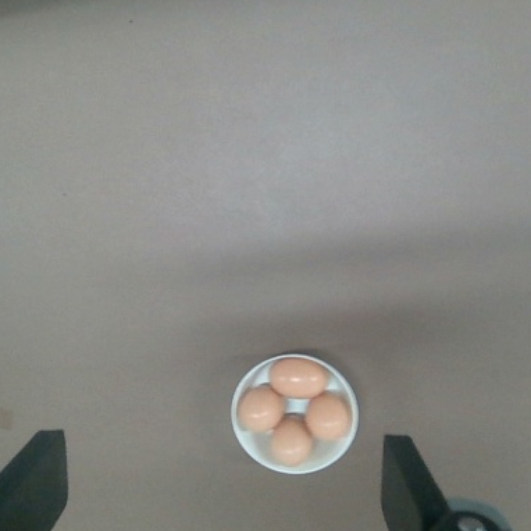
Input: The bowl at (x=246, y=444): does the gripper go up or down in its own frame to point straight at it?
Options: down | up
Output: down
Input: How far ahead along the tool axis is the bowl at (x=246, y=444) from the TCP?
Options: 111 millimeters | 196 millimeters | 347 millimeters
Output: 347 millimeters
